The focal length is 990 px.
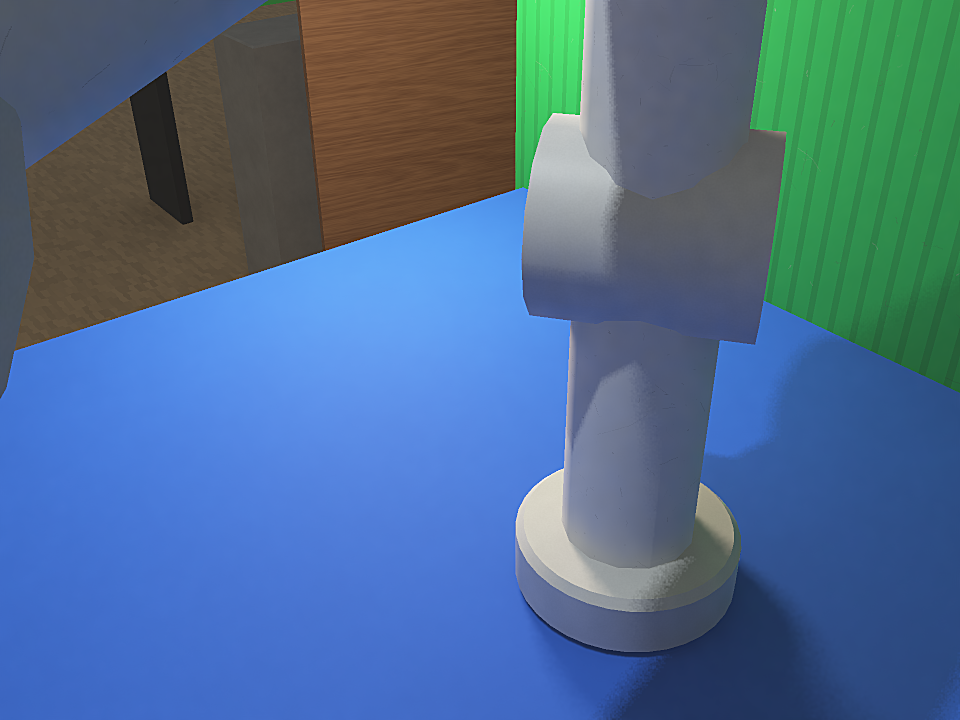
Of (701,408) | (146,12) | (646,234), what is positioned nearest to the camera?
(146,12)

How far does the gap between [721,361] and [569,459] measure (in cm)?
25.9

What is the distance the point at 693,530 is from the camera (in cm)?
49.6

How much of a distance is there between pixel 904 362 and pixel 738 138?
1.237 feet

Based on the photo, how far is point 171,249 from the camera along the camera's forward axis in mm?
2790

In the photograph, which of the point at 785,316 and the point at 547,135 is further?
the point at 785,316

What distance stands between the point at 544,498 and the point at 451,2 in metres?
0.907

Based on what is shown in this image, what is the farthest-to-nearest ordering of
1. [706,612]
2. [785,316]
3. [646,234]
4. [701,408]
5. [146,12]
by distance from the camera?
[785,316], [706,612], [701,408], [646,234], [146,12]

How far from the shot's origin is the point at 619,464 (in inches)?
17.45

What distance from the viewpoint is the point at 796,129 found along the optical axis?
2.260ft

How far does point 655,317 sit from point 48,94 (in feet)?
0.942

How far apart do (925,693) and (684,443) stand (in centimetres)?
16.2

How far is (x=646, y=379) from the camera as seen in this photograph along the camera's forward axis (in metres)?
0.416

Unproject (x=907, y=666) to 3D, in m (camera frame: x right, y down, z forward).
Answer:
(0.201, 0.144, 0.467)

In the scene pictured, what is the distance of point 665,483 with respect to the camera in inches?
17.64

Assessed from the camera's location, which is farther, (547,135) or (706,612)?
(706,612)

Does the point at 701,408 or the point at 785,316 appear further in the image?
the point at 785,316

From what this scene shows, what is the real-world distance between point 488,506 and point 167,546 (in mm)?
178

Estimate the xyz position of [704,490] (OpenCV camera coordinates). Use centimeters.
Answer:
(11.8, 6.9, 52.2)

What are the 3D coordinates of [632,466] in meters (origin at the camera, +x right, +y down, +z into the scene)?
(0.068, 0.047, 0.442)

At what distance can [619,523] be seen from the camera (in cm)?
46.0

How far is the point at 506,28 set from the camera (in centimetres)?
130.5

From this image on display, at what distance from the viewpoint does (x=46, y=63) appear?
0.450ft
